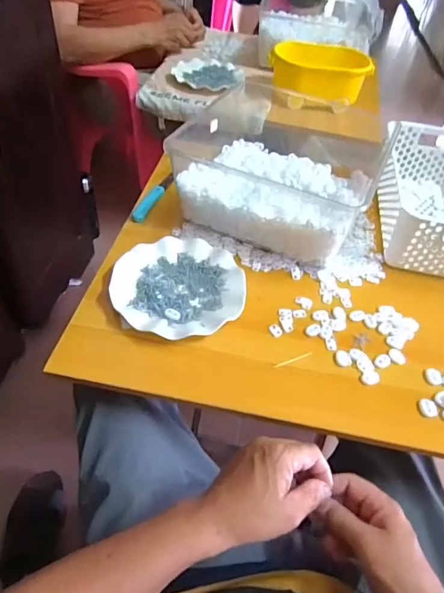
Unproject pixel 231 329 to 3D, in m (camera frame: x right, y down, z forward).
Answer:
(0.013, 0.045, 0.563)

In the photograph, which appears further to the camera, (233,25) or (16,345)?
(233,25)

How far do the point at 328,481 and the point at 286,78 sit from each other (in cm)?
93.4

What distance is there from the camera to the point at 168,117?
3.376 feet

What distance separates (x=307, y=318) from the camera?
1.939 feet

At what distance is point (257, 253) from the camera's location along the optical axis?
67.0cm

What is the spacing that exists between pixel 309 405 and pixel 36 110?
2.671ft

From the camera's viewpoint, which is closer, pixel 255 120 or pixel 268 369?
pixel 268 369

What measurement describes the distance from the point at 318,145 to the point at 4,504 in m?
1.449

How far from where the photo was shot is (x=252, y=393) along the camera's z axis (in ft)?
1.695

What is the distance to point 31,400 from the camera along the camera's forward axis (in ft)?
3.106

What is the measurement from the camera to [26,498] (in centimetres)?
78.6

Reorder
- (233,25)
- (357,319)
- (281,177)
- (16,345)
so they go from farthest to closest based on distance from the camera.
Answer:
(233,25), (16,345), (281,177), (357,319)

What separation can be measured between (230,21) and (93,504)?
7.833ft

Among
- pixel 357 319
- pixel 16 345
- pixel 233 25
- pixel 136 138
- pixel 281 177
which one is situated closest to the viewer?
pixel 357 319

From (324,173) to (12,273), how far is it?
0.709 m

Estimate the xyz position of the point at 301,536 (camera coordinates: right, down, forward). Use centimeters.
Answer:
(8.9, 26.8, 47.3)

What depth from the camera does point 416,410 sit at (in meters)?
0.506

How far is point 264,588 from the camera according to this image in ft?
1.319

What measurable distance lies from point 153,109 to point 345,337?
760 mm

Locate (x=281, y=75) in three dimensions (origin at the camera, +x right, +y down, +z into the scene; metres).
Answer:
(0.143, -0.532, 1.019)

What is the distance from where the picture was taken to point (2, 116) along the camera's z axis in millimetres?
772
